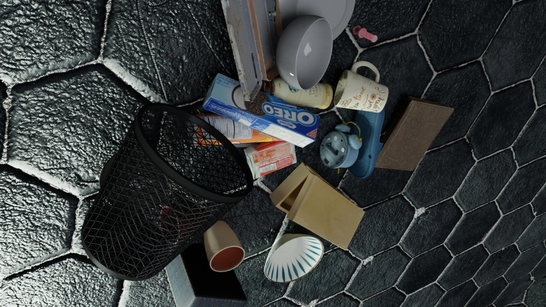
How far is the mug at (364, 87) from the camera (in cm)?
85.6
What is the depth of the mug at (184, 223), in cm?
88.5
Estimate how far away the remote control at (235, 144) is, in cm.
82.8
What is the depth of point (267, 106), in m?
0.735
